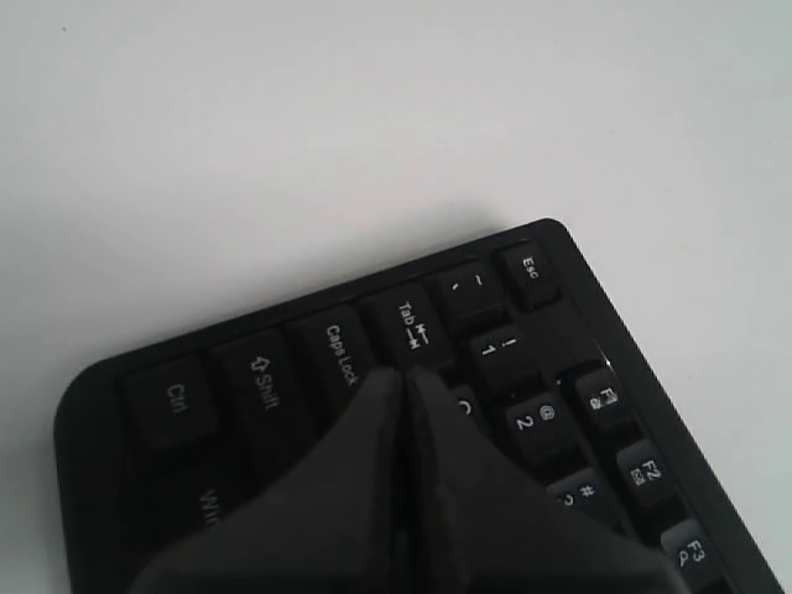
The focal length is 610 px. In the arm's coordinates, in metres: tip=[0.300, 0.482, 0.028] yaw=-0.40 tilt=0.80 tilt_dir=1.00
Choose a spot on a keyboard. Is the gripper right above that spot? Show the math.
Keyboard: at (180, 427)
Going straight down, the gripper lands at: (370, 469)
Gap right in the image ≈ -0.045 m
Gap up in the image ≈ 0.005 m
Image right, in the arm's axes = (cos(yaw), sin(yaw)) = (cos(-0.40), sin(-0.40)) = (0.921, -0.389)
Image up, in the arm's axes = (-sin(yaw), cos(yaw)) = (0.389, 0.921)
Move = gap right × image right + gap up × image up = -0.045 × (0.921, -0.389) + 0.005 × (0.389, 0.921) = (-0.040, 0.022) m
New position = tip + move = (0.300, 0.482) + (-0.040, 0.022) = (0.260, 0.504) m
Distance to move = √((-0.040)² + 0.022²) = 0.046 m
Lined up (within 0.02 m)? 0.046 ≥ 0.02, so no
